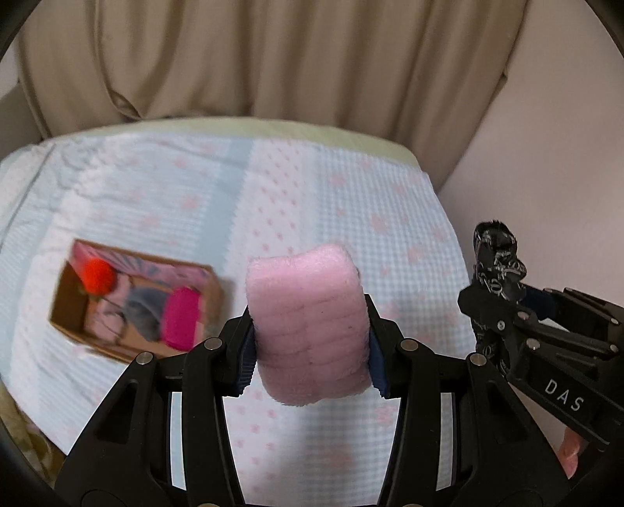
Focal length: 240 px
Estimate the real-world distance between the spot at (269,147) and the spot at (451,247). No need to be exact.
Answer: Roughly 46 cm
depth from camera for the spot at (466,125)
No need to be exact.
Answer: Roughly 54 cm
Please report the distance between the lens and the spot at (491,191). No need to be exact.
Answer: Roughly 50 cm
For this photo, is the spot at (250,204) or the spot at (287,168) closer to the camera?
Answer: The spot at (250,204)
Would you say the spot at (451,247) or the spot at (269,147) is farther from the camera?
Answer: The spot at (269,147)
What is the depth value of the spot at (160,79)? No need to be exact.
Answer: Roughly 48 cm
